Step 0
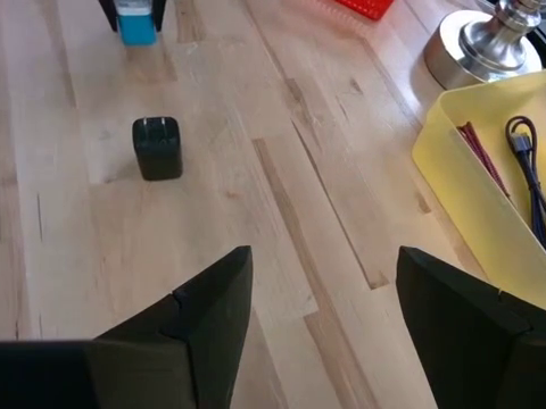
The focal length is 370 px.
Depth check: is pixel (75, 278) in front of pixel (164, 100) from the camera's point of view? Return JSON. {"answer": true}
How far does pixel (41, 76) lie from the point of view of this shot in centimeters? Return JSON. {"answer_cm": 33}
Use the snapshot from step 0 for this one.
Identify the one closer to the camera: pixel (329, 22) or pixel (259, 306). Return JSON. {"answer": "pixel (259, 306)"}
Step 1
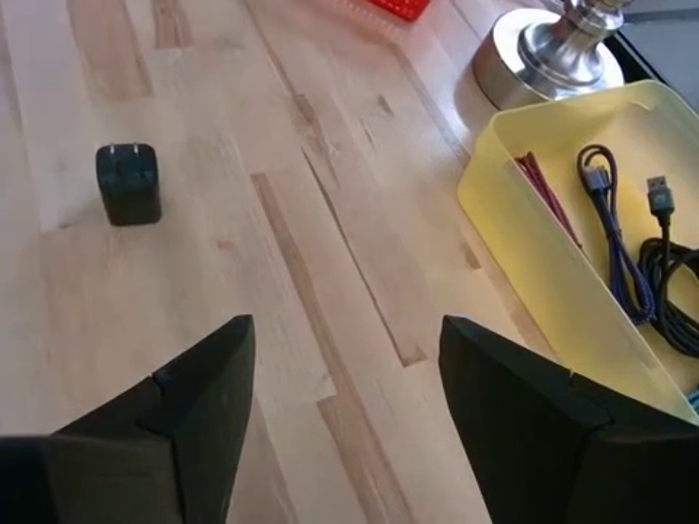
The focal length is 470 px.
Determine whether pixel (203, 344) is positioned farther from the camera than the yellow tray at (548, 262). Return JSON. {"answer": false}
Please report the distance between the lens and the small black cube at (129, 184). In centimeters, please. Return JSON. {"answer_cm": 25}
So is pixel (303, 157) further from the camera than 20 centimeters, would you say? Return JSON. {"answer": true}
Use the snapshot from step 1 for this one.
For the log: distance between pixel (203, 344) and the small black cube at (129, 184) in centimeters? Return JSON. {"answer_cm": 19}
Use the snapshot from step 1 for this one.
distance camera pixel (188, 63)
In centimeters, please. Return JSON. {"answer_cm": 35}
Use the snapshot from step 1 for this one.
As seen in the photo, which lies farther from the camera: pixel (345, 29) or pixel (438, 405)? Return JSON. {"answer": "pixel (345, 29)"}
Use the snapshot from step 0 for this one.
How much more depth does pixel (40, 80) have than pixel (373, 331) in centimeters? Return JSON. {"answer_cm": 6}
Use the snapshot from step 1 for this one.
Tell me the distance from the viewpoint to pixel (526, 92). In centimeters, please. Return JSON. {"answer_cm": 40}
